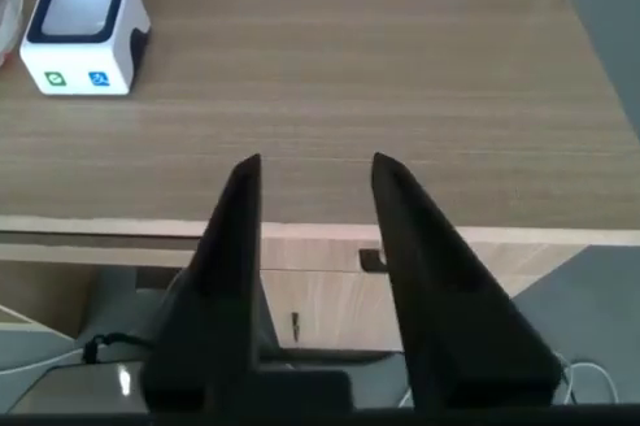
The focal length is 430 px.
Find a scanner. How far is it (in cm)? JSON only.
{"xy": [83, 48], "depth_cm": 39.9}
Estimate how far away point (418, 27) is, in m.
0.493
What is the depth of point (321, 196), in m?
0.373
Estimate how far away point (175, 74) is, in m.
0.458
